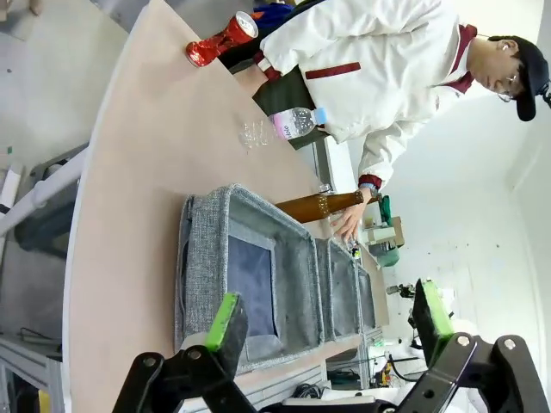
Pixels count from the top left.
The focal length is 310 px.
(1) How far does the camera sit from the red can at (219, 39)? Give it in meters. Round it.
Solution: 0.4 m
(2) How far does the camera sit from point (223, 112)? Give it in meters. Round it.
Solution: 0.6 m
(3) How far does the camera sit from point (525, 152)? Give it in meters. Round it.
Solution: 2.8 m
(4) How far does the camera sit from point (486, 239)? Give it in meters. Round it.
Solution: 3.0 m
